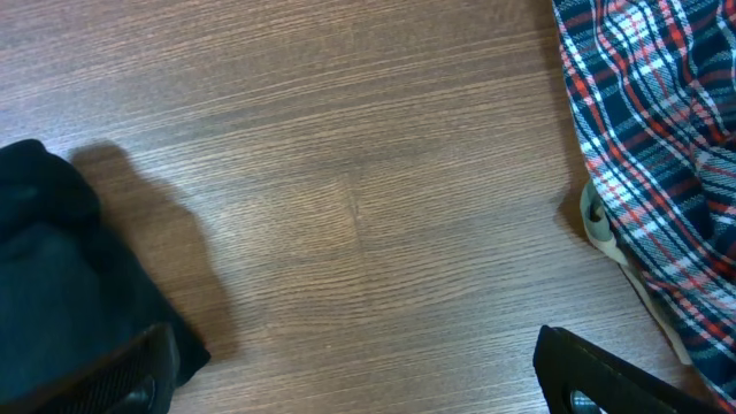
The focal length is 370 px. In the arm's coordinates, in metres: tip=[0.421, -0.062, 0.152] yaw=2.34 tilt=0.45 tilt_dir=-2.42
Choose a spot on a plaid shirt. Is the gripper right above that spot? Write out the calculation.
Plaid shirt: at (648, 51)
Going straight down, the gripper lands at: (359, 263)
Gap right in the picture ≈ 0.189 m
Gap up in the picture ≈ 0.142 m
Picture right, in the arm's axes = (cos(yaw), sin(yaw)) = (cos(2.34), sin(2.34)) = (-0.696, 0.718)
Picture up, in the arm's axes = (-sin(yaw), cos(yaw)) = (-0.718, -0.696)
Move = gap right × picture right + gap up × picture up = 0.189 × (-0.696, 0.718) + 0.142 × (-0.718, -0.696) = (-0.233, 0.037) m
New position = tip + move = (0.421, -0.062) + (-0.233, 0.037) = (0.188, -0.025) m
Distance to move = √((-0.233)² + 0.037²) = 0.236 m
Lined up (within 0.02 m)? 0.236 ≥ 0.02, so no
